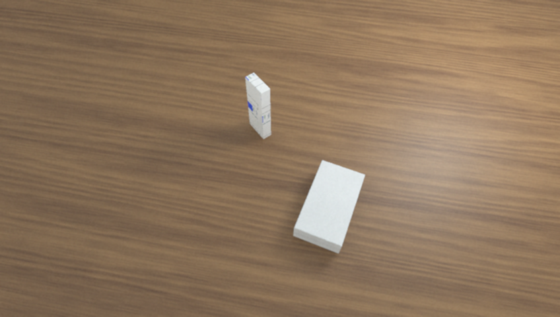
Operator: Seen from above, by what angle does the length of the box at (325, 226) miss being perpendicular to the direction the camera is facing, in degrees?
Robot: 68
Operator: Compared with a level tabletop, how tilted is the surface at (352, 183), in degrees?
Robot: 0
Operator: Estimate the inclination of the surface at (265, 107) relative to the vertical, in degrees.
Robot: 0
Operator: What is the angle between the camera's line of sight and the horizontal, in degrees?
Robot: 57
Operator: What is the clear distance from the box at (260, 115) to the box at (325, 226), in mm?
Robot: 111
